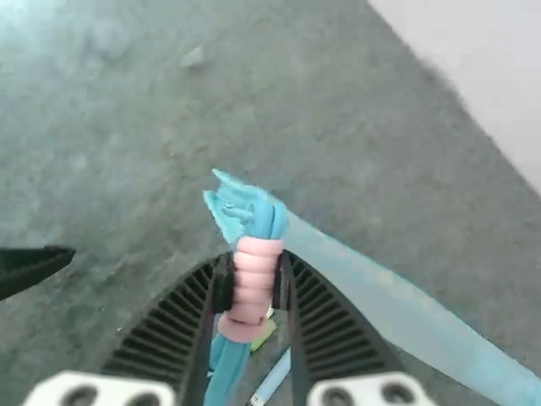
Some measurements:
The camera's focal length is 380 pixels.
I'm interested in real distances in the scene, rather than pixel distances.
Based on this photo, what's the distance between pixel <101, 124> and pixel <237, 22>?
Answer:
about 15.2 centimetres
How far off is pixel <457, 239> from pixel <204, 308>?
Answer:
about 30.9 centimetres
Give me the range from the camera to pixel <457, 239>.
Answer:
about 35.1 centimetres
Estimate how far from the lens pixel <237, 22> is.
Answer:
about 34.8 centimetres
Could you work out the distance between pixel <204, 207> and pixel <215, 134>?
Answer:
about 6.4 centimetres
